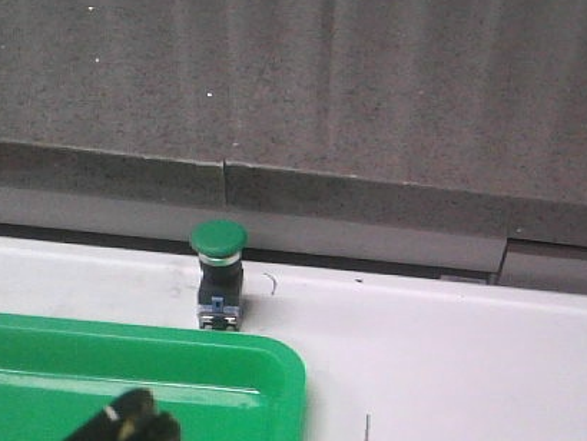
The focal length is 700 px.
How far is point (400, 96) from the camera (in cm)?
65.0
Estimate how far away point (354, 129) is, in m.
0.588
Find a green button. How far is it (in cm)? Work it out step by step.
Location: (221, 236)
Opposite edges: (191, 239), (245, 239)
Apparent size = 245 - 191 = 54 px
Real size ≈ 3.6 cm
Distance from the camera = focal length × real size / apparent size = 700 × 3.6 / 54 = 46.7 cm
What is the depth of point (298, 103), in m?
0.618
